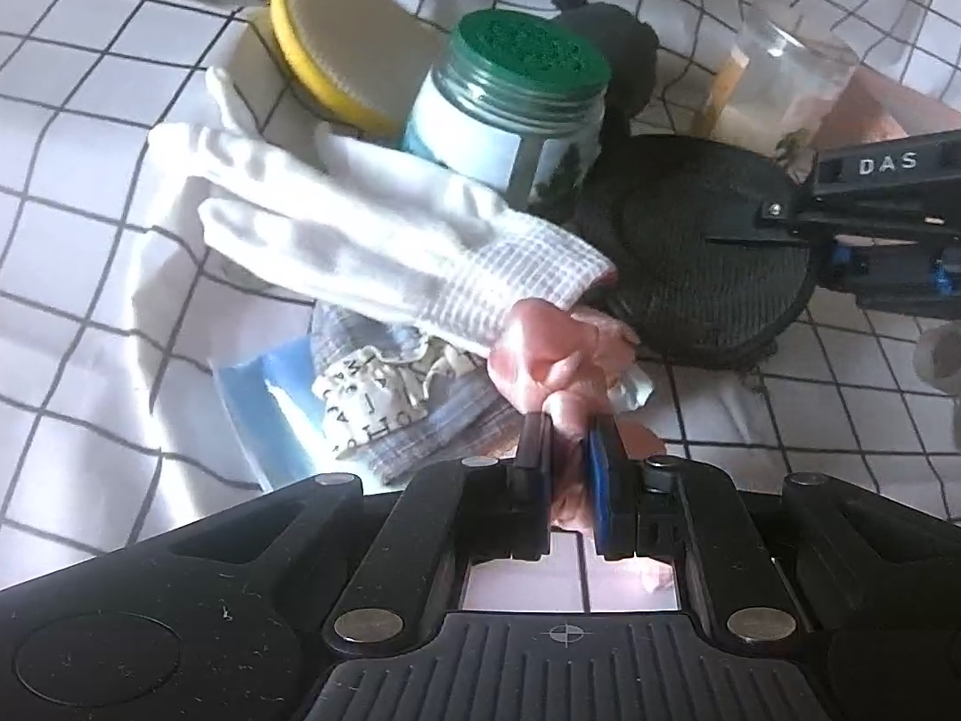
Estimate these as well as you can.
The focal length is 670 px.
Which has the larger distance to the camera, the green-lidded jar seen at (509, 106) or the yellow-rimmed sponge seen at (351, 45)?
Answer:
yellow-rimmed sponge
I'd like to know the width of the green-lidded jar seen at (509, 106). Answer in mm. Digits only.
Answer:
72
